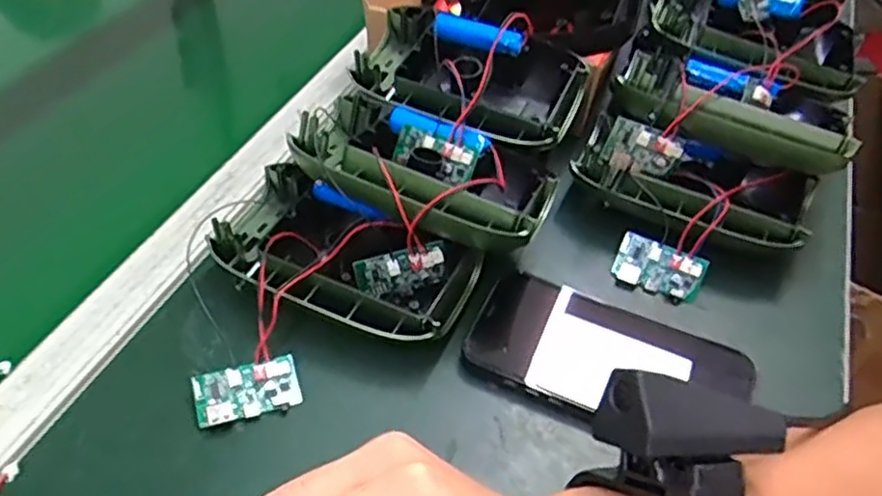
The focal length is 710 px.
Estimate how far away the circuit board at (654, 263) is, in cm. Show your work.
Edges: (615, 254), (701, 286)
Actual size: about 6.0 cm
Size in the image = sqrt((701 - 615)^2 + (286 - 254)^2) = 92 px
Distance from the camera = focal length * actual size / size in the image = 710 * 6.0 / 92 = 46.3 cm
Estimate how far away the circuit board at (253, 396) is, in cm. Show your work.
Edges: (193, 404), (298, 379)
Actual size: about 6.0 cm
Size in the image = sqrt((298 - 193)^2 + (404 - 379)^2) = 108 px
Distance from the camera = focal length * actual size / size in the image = 710 * 6.0 / 108 = 39.4 cm
